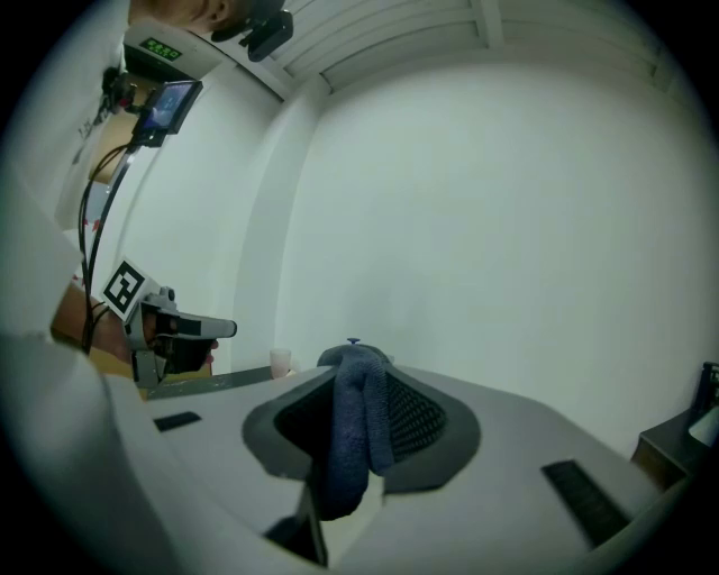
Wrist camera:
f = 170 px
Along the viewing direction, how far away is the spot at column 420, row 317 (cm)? 43.0
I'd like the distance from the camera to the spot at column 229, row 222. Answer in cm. 72.6
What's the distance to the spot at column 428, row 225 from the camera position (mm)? 454
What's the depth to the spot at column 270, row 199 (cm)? 68.7
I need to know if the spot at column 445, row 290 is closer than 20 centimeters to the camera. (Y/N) N.
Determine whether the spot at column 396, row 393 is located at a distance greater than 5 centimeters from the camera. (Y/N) Y.
